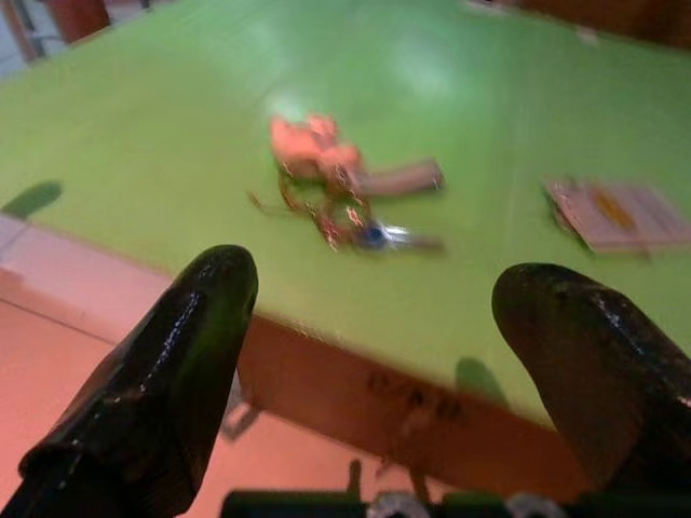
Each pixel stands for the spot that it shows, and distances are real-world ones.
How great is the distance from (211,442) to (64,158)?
0.197m

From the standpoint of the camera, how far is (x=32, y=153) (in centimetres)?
21.4

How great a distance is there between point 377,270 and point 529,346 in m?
0.096

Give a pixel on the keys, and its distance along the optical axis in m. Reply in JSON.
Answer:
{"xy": [340, 189], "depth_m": 0.208}

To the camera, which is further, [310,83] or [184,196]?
[310,83]

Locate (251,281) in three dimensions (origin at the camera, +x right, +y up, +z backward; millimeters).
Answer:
(-22, -6, -99)

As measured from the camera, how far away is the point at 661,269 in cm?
20.7

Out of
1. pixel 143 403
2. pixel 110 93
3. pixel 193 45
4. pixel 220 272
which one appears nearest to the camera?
pixel 143 403

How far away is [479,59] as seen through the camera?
346 mm

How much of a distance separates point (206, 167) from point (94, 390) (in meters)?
0.175

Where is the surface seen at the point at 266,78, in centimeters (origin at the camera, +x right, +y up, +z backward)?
(-5.3, 11.6, -28.6)

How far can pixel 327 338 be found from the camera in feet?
0.527

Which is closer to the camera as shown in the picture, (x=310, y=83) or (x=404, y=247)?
(x=404, y=247)

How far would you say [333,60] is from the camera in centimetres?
31.3

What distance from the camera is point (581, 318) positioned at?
0.073 metres

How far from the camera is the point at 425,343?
16.2 centimetres

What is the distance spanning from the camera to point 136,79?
27.1 cm

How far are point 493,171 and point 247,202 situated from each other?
134 mm
